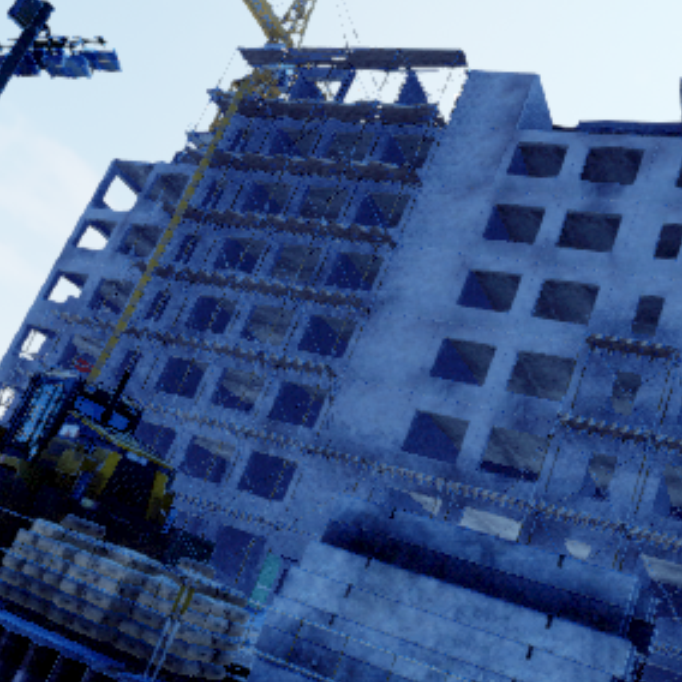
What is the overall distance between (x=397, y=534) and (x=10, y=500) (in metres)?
7.68

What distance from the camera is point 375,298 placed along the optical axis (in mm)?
41169

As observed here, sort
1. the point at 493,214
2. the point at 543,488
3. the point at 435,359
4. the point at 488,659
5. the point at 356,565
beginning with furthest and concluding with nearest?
the point at 493,214 → the point at 435,359 → the point at 543,488 → the point at 356,565 → the point at 488,659

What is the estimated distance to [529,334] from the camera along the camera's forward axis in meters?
36.0

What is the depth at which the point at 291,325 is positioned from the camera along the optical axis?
141 feet

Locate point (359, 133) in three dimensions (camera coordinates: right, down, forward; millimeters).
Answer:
(1430, -12048, 47765)

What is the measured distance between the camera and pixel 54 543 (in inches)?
470

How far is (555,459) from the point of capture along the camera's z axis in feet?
105

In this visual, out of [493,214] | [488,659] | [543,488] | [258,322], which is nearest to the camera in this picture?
[488,659]

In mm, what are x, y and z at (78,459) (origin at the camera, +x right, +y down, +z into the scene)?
(-4563, 2198, 14469)

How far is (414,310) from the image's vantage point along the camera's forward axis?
39687mm

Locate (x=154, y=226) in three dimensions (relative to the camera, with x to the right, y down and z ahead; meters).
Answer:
(-11.13, -6.77, 51.77)

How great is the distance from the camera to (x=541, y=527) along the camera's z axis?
3124 centimetres

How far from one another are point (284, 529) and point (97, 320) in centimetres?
1787

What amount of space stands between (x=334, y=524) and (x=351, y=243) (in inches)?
1356

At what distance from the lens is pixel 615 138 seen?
39.2m

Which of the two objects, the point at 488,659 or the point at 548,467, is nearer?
the point at 488,659

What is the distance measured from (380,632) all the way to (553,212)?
33.4m

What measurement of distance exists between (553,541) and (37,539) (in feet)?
77.2

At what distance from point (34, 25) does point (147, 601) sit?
44.1 ft

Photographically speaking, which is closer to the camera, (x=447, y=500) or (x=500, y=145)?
(x=447, y=500)

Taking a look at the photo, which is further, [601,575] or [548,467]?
[548,467]

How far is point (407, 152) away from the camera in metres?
48.2
